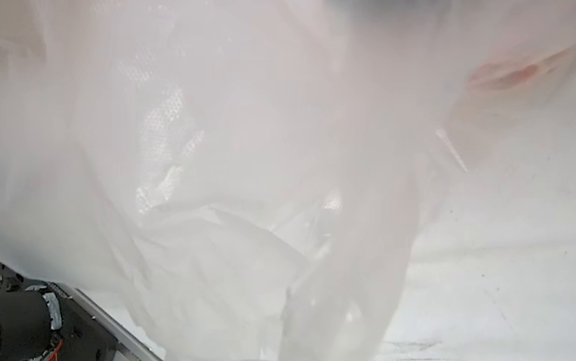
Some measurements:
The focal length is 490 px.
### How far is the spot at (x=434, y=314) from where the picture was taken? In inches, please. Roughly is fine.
approximately 12 in

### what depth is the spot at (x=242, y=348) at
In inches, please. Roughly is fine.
approximately 14 in

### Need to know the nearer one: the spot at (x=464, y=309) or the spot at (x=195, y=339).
the spot at (x=464, y=309)

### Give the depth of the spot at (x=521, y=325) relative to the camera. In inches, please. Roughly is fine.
approximately 11 in

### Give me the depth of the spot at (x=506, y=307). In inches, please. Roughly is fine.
approximately 11 in

